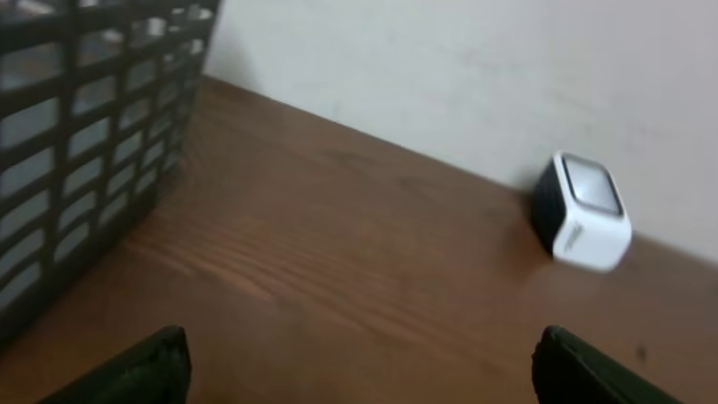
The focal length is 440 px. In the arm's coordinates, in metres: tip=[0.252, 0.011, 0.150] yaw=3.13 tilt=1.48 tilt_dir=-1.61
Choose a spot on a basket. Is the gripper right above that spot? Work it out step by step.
Basket: at (67, 30)
Spot straight below the gripper: below the picture
Error right in the picture ≈ -0.116 m
Error up in the picture ≈ 0.101 m
Picture right, in the arm's axes = (cos(yaw), sin(yaw)) = (cos(3.13), sin(3.13)) = (-1.000, 0.012)
Picture up, in the arm's axes = (-sin(yaw), cos(yaw)) = (-0.012, -1.000)
Move = error right · picture right + error up · picture up = -0.116 · (-1.000, 0.012) + 0.101 · (-0.012, -1.000) = (0.115, -0.102) m
Target = tip + move = (0.252, 0.011) + (0.115, -0.102) = (0.367, -0.091) m
Length of the move = √(0.115² + (-0.102)²) = 0.154 m
Lined up (within 0.02 m)? 0.154 ≥ 0.02, so no
